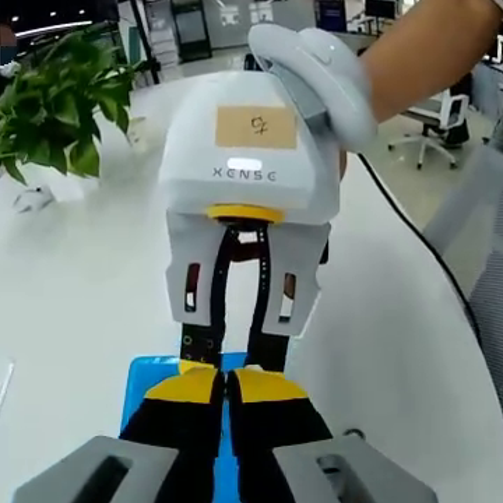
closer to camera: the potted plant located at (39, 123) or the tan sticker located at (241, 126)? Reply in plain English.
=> Of the tan sticker located at (241, 126) and the potted plant located at (39, 123), the one nearer the lens is the tan sticker.
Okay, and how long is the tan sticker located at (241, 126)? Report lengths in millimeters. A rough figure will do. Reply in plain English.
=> Lengthwise, the tan sticker located at (241, 126) comes in at around 26 mm.
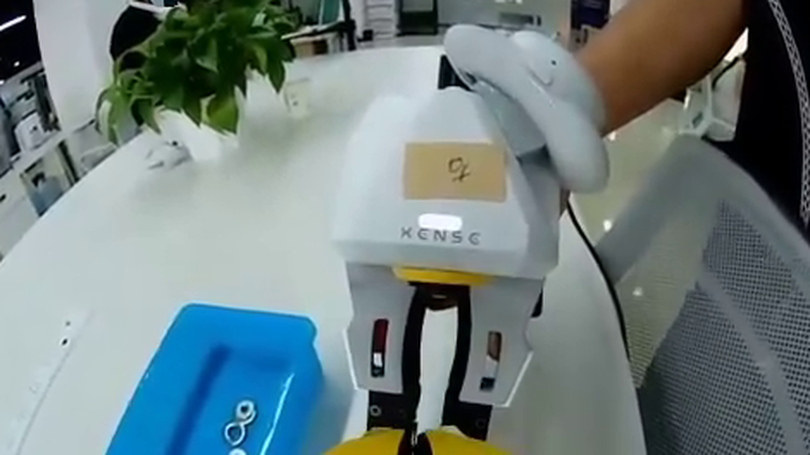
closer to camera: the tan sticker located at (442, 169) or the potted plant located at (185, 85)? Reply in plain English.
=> Of the potted plant located at (185, 85) and the tan sticker located at (442, 169), the one nearer the lens is the tan sticker.
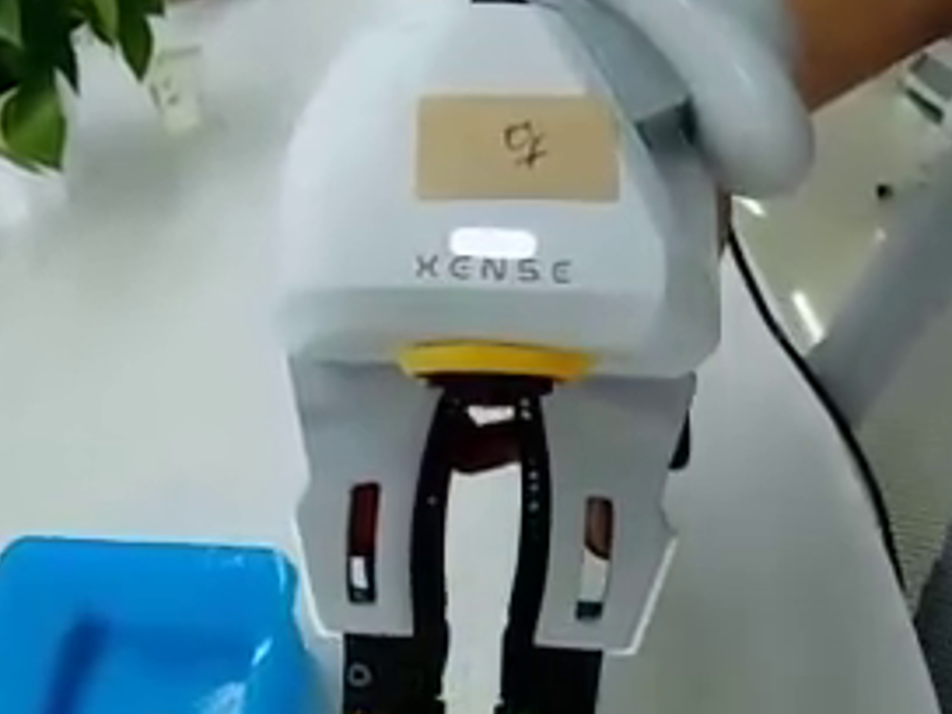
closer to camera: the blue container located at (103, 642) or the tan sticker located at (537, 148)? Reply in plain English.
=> Of the tan sticker located at (537, 148) and the blue container located at (103, 642), the one nearer the lens is the tan sticker.
